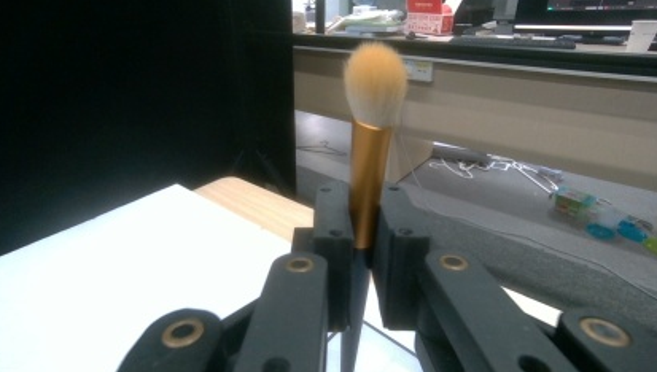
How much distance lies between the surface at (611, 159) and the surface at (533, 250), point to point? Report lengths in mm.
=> approximately 440 mm
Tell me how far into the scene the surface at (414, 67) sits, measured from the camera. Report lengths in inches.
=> approximately 57.1 in
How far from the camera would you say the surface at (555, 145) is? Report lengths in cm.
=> approximately 129.9 cm
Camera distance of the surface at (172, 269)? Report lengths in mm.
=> approximately 367 mm
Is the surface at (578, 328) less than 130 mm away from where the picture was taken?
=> yep
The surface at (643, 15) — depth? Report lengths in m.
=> approximately 1.318 m
